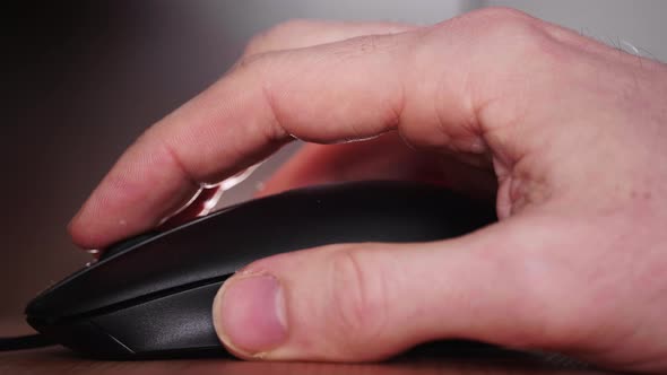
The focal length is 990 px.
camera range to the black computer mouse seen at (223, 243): 22.7 centimetres
